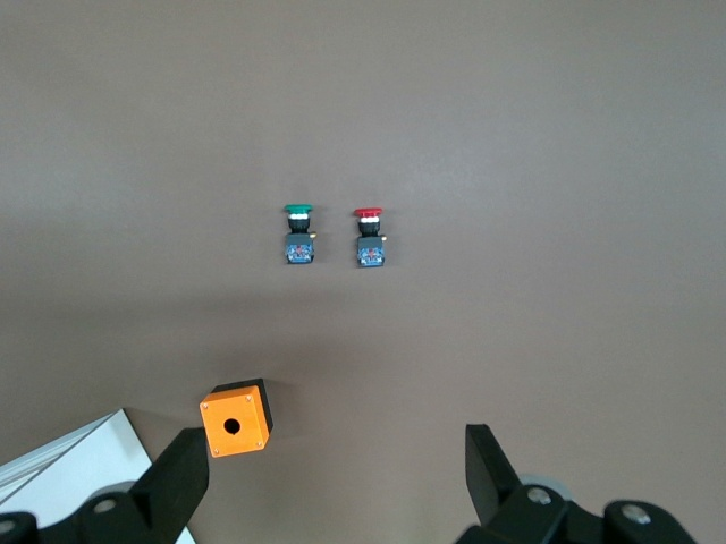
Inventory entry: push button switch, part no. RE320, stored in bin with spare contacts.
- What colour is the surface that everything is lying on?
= The surface is a plain greyish beige.
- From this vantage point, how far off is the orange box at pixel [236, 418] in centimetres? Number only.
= 58.0
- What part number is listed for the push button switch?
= RE320
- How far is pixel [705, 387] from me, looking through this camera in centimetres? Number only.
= 64.1
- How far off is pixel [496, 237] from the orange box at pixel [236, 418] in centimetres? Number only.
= 43.1
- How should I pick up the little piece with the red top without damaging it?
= Gently, by its sides
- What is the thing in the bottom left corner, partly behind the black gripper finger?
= It is a white, flat-sided object with a pointed corner.
